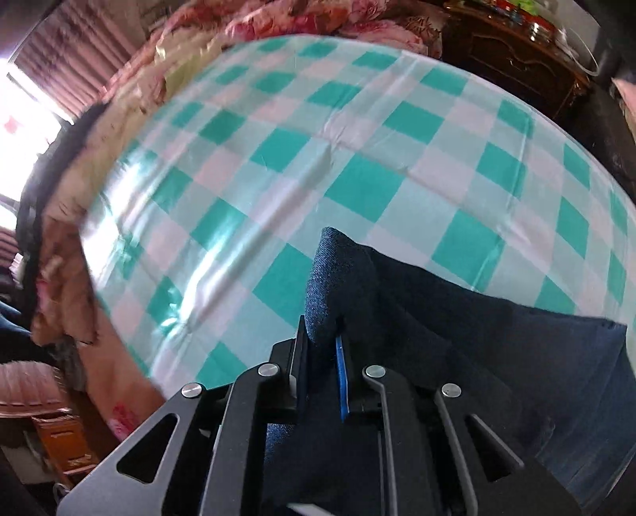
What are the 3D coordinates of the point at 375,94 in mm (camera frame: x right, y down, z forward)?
(69, -213, 250)

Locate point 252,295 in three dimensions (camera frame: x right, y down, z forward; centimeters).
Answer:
(-6.1, 2.9, 21.6)

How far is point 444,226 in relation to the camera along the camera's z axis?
0.192 meters

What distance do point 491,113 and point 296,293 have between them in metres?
0.319

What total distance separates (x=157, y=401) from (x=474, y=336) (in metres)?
0.333

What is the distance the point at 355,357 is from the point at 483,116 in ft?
1.019

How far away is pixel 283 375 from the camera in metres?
0.080

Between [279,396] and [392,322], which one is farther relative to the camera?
[392,322]

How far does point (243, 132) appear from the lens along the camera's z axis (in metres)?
0.277

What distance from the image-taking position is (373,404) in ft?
0.215

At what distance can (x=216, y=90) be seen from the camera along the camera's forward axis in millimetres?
321

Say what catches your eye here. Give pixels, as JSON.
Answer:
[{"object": "bright curtained window", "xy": [52, 68]}, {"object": "dark wooden cabinet", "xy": [517, 55]}, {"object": "pants", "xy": [341, 269]}]

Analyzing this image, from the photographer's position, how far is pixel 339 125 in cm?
24.5

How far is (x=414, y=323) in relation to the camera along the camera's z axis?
0.497 ft

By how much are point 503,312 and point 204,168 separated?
1.162 feet

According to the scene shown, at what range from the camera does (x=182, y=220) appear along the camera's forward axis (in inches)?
10.29

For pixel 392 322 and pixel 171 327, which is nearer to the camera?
pixel 392 322
